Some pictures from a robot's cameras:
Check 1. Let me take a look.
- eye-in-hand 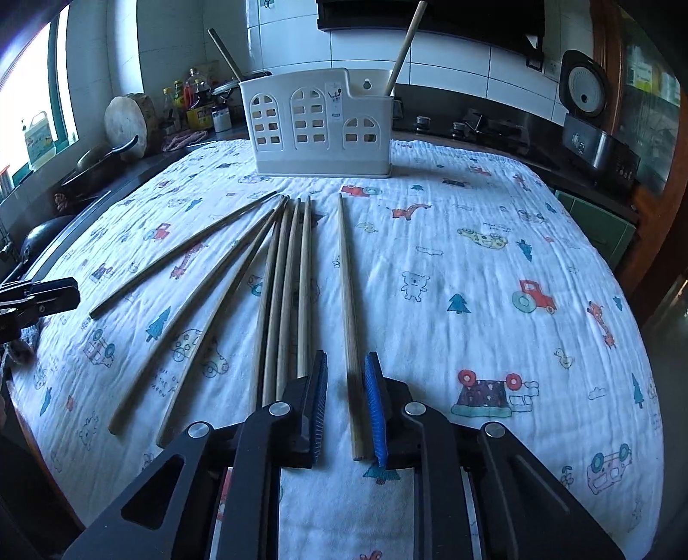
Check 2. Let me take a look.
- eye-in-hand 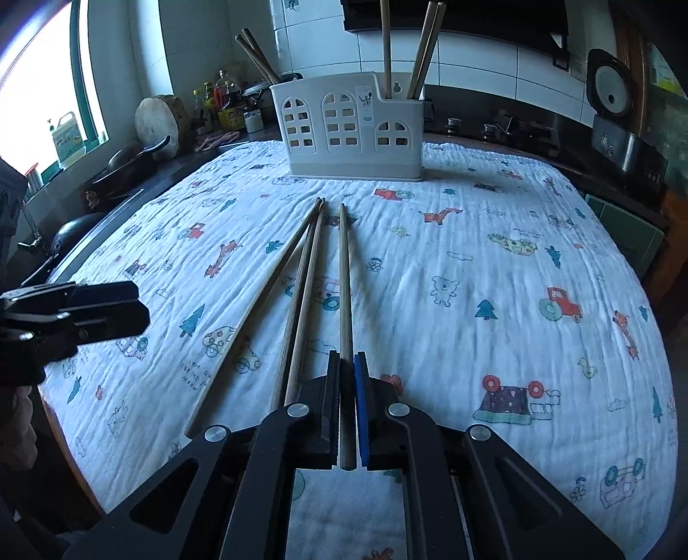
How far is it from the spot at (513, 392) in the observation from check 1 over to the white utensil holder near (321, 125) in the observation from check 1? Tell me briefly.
Close to 0.323 m.
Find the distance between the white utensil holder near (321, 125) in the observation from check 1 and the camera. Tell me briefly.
The white utensil holder near (321, 125) in the observation from check 1 sits about 0.272 m away.
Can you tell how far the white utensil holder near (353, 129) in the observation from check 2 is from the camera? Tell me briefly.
Looks like 0.279 m.
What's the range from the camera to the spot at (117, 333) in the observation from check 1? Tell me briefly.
Somewhere near 0.154 m.
